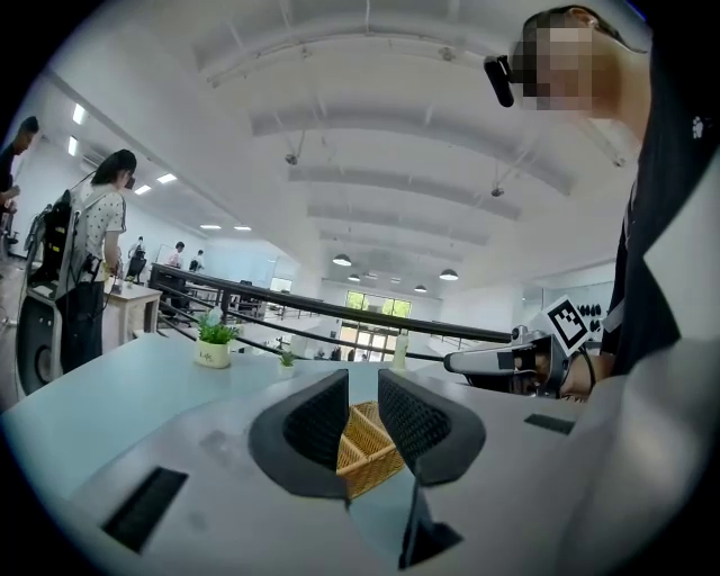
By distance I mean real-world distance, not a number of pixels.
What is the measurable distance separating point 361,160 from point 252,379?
3571mm

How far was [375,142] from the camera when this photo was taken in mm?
2302

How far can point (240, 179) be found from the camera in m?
2.189

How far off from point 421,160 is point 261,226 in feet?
10.800

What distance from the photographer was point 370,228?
4769 mm

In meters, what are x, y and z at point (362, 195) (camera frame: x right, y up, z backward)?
(0.008, 2.146, -3.702)

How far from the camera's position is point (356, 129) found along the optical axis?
6.813 ft

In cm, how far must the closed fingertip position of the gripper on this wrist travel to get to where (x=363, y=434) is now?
26.3

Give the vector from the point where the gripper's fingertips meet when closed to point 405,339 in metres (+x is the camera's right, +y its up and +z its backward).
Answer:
(0.193, -0.192, -0.654)

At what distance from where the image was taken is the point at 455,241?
14.447 ft

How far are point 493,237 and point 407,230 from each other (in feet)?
7.744

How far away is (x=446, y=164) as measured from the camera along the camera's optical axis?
2408mm

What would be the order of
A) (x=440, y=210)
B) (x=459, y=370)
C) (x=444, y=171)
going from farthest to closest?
(x=440, y=210) → (x=444, y=171) → (x=459, y=370)

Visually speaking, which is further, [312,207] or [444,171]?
[312,207]

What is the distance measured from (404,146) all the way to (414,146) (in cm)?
16.6

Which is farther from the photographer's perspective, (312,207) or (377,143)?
(312,207)

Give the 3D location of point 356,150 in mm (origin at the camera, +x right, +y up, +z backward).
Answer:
(-113, 2423, -2542)

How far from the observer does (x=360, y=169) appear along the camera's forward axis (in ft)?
9.956

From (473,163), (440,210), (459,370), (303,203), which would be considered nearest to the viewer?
(459,370)

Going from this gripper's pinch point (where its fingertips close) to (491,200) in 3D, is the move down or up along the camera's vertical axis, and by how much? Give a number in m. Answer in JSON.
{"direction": "up", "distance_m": 1.847}

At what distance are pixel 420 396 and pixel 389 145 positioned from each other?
3.298 metres

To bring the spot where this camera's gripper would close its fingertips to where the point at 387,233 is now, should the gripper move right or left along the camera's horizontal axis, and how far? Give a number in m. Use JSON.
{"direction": "right", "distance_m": 0.720}

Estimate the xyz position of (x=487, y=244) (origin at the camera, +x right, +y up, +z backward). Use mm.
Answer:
(3522, 1187, -4098)

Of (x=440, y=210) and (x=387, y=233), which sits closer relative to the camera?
(x=440, y=210)

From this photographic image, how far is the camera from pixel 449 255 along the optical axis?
505.9 centimetres

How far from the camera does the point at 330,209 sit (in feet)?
14.449

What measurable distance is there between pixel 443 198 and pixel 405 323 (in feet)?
10.676
